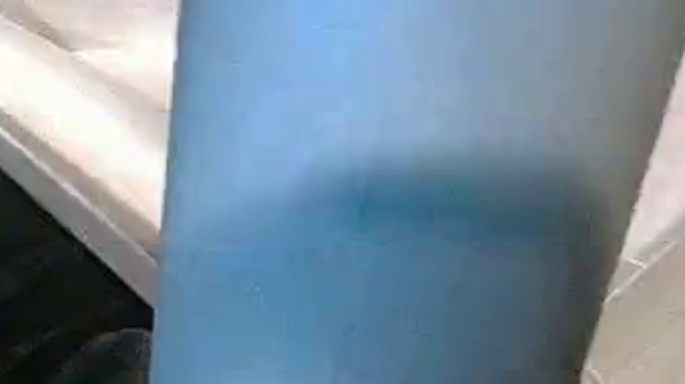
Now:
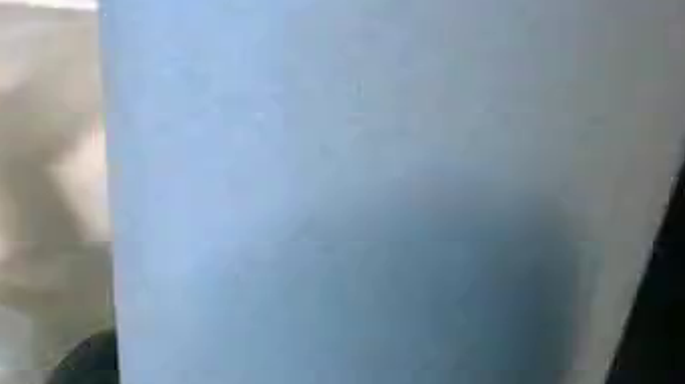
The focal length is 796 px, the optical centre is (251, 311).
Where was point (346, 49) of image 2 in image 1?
out of view
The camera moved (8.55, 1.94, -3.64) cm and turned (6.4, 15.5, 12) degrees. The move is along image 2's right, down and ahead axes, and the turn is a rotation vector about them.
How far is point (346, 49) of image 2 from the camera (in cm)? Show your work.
Same point in image 1: out of view, so can't triangulate
Estimated depth ≈ 4.5 cm
